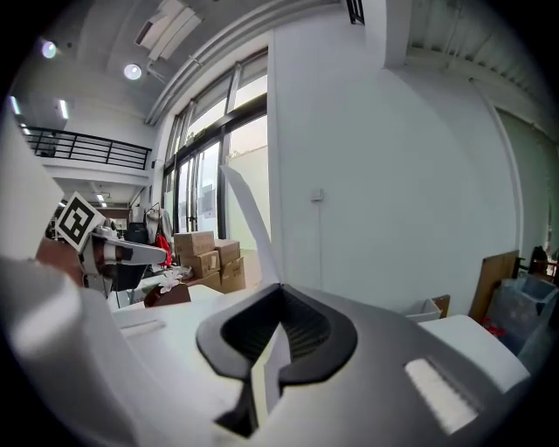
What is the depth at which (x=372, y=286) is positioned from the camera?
69.1 cm

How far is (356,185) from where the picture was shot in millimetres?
754

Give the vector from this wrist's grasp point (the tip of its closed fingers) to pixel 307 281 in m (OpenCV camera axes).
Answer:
(0.208, 0.409, 0.789)

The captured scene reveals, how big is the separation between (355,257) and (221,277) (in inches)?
42.47

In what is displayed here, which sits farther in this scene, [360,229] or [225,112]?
[225,112]

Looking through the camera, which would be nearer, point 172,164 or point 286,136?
point 286,136

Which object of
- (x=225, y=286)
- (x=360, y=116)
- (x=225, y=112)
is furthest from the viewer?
(x=225, y=112)

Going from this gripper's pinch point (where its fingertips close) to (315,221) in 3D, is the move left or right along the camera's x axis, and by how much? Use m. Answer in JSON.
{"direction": "right", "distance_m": 0.254}

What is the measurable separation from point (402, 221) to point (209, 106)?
365.1cm

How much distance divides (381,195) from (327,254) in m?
0.51

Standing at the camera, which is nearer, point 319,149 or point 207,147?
point 319,149

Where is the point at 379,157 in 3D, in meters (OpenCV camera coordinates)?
(0.643, -0.392, 0.679)

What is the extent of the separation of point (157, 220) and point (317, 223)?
118.17 inches

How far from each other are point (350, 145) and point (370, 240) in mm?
641

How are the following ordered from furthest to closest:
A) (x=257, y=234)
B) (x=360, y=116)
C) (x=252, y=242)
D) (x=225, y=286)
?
(x=252, y=242)
(x=225, y=286)
(x=360, y=116)
(x=257, y=234)

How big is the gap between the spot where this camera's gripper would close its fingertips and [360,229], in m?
0.82

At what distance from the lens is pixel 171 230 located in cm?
237.4

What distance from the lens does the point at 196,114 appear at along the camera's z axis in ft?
7.69

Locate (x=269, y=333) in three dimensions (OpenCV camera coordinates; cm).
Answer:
(-0.8, 9.3, 8.6)

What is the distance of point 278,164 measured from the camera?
1.00 metres

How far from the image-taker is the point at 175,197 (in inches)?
95.42

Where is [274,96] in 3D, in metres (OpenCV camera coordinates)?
(-0.047, -1.217, 1.028)

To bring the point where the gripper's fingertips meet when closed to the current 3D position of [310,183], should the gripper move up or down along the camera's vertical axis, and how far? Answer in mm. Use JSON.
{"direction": "up", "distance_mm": 298}

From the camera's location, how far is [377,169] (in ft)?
2.26

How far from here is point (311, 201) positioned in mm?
890

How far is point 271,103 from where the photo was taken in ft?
3.42

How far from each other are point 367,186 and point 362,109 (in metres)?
0.60
